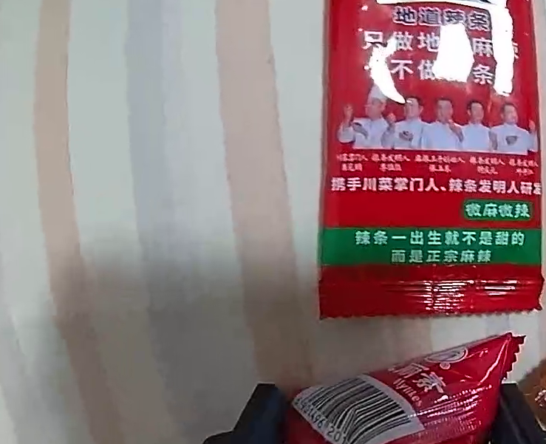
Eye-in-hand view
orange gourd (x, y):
not in view
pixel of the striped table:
<86, 140>
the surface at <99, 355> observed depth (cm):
9.7
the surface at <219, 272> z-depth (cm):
9.4
